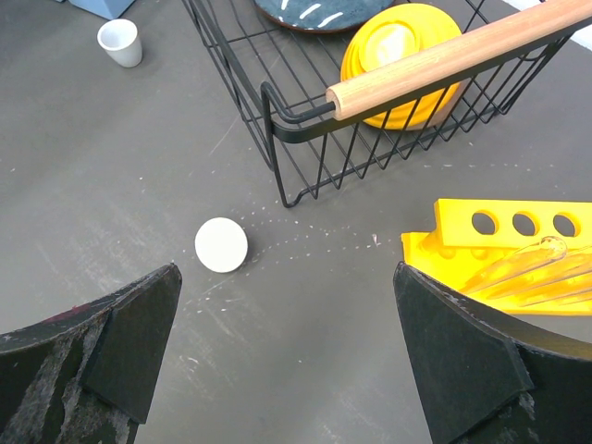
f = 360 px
Prompt: how far is the wooden stick at [416, 71] off the gripper centerline, left or right? No need to be exact.
Response: 7 cm right

Prompt: how far ahead of the gripper tips is the wooden stick at [416, 71] along its axis
No need to be exact.
Response: 11 cm

Prompt: how far from the white disc at [220, 240] are the gripper tips right now
No need to be exact.
Response: 21 cm

Prompt: In gripper-forward terms, how far away is the rack at [302, 116] from the tips? No need to be exact.
Response: 9 cm

